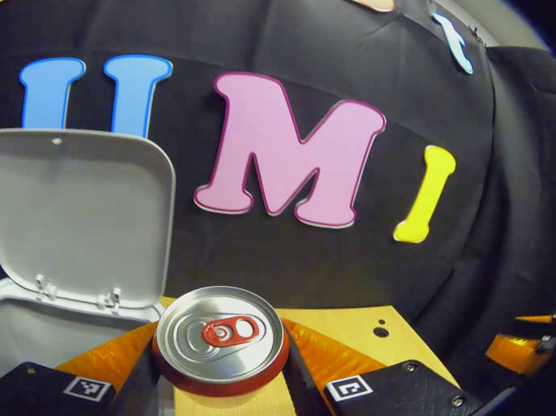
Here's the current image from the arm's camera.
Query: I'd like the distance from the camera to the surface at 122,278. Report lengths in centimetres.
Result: 21.5 centimetres
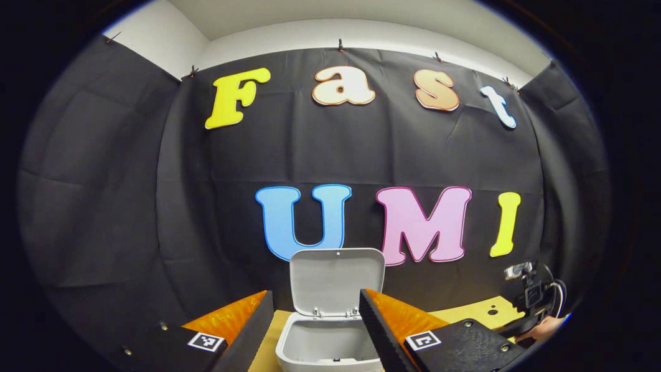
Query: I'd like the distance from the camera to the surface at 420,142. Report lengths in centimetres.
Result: 65.1 centimetres
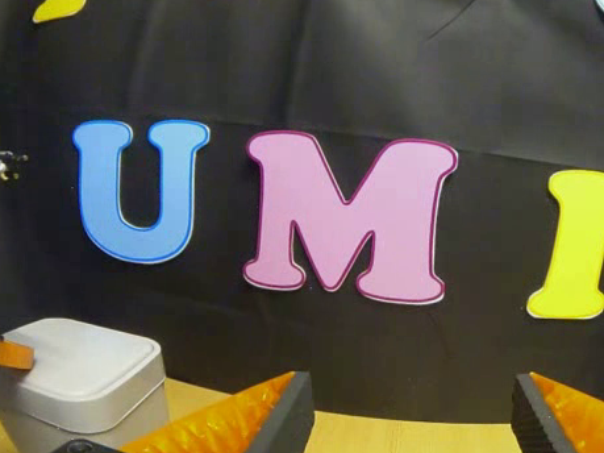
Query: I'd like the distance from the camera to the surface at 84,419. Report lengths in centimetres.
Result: 34.6 centimetres
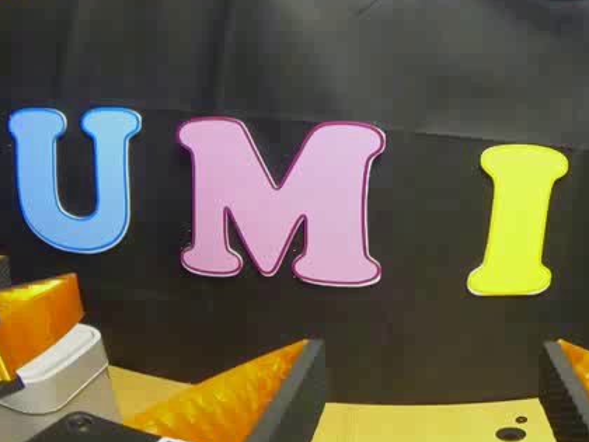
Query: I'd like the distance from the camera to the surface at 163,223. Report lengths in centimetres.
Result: 82.6 centimetres
